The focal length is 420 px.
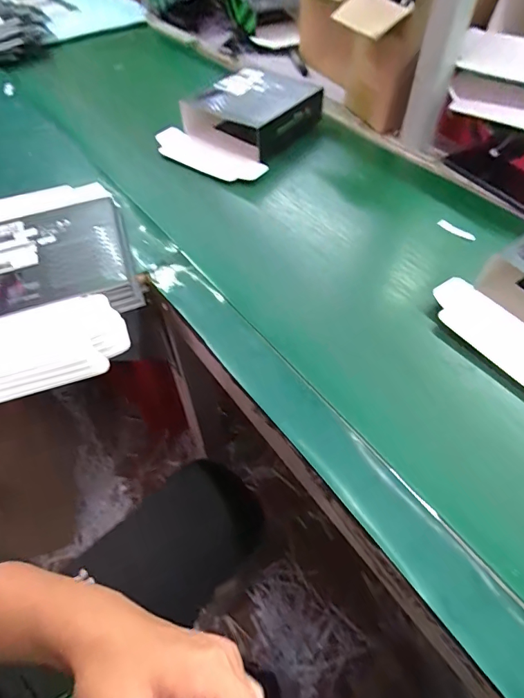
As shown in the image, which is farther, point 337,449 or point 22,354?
point 22,354

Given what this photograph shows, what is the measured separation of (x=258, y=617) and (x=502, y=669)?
0.790 m

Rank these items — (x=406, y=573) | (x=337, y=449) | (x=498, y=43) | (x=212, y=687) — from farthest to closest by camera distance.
(x=498, y=43) → (x=337, y=449) → (x=406, y=573) → (x=212, y=687)

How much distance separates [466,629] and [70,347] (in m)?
0.404

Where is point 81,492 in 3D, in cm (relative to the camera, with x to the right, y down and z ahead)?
(-48.4, 38.4, 111.1)

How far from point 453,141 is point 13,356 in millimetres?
720

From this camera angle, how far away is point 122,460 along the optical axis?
1.173 metres

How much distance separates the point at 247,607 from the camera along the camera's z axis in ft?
3.075

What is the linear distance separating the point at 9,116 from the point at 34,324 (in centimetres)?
54.4

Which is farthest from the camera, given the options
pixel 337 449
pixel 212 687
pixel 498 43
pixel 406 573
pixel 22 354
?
pixel 498 43

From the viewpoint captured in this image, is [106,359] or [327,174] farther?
[327,174]

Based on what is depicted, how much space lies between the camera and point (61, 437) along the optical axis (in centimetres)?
116.8

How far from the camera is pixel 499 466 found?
397 mm

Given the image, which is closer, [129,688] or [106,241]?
[129,688]

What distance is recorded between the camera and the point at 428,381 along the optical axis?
1.420ft

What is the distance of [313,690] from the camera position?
85.2cm

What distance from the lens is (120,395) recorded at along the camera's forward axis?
1246 mm

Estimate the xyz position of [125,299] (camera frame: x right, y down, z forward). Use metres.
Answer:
(-0.151, -0.055, 0.461)

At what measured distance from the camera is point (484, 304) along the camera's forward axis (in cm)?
44.4

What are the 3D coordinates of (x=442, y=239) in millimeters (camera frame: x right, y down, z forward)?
(334, -203, 768)

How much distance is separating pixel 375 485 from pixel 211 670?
0.567 ft

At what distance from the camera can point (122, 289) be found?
1.503ft

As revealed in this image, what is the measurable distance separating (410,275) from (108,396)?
91.3 cm
